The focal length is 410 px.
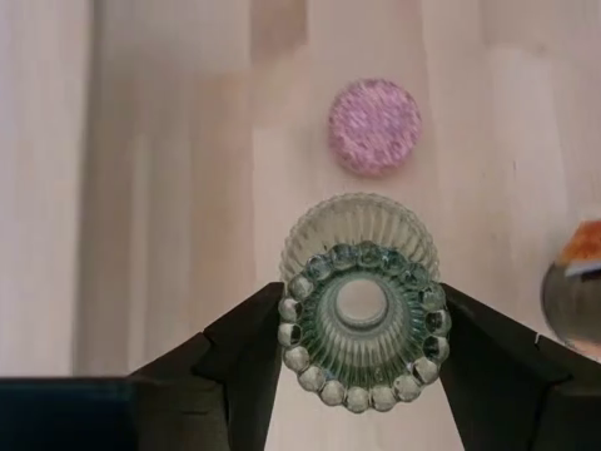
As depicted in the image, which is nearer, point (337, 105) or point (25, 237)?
point (25, 237)

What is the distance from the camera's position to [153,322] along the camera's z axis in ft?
0.98

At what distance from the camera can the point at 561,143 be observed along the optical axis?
299 mm

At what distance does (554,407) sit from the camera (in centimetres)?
5.5

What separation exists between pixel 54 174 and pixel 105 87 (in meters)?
0.20

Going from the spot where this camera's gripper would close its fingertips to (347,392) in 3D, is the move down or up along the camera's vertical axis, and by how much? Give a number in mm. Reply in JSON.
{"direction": "down", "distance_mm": 17}

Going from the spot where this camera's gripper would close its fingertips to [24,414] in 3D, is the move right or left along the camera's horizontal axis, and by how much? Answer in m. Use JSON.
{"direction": "left", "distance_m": 0.039}

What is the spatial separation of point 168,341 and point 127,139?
15.9 cm

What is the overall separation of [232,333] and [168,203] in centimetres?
25.8

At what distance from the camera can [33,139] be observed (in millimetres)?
170

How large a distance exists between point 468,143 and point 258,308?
0.27 m

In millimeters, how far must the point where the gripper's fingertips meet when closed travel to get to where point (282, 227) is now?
198

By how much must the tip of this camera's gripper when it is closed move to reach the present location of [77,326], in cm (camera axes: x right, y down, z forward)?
(-10.0, 1.8, 4.8)

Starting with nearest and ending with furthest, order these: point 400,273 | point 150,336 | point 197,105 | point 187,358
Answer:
point 187,358
point 400,273
point 150,336
point 197,105

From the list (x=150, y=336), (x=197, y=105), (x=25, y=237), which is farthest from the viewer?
(x=197, y=105)

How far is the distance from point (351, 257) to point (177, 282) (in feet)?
0.77

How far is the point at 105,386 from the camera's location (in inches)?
1.40

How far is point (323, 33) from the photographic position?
0.33 m

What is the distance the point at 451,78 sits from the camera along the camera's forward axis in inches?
12.35

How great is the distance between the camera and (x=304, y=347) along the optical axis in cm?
9.3

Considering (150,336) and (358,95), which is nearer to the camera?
(358,95)

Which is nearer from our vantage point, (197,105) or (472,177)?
(472,177)

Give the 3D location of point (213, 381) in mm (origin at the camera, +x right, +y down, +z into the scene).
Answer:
(-12, 22, 58)

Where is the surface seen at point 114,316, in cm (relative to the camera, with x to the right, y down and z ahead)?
(-13.6, 6.7, 30.2)

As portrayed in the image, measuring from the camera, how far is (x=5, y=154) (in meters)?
0.17

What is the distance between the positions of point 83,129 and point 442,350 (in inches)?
6.30

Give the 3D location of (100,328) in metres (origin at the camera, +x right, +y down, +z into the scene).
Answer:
(-0.146, 0.076, 0.301)
